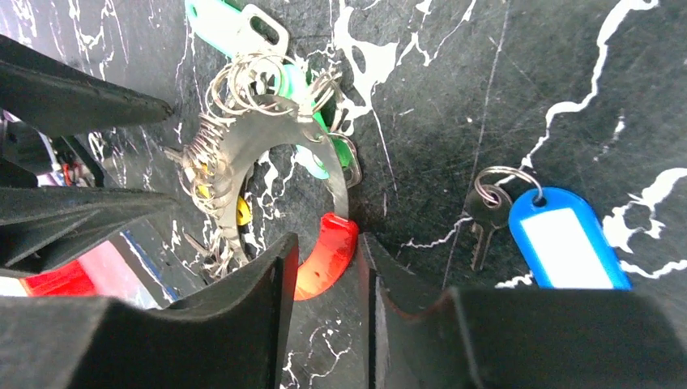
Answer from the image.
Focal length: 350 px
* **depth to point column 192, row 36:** 17.7 cm.
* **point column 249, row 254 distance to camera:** 22.1 cm.
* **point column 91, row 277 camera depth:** 61.2 cm.
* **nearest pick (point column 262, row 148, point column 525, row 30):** Point column 525, row 30.
